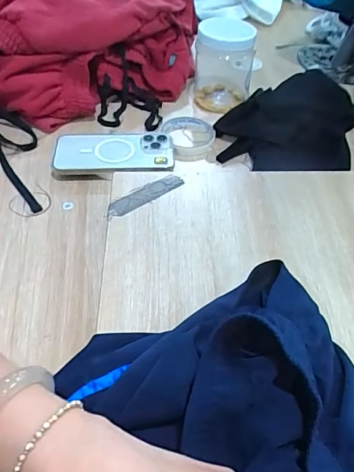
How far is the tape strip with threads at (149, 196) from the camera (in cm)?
48.6
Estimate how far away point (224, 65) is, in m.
0.63
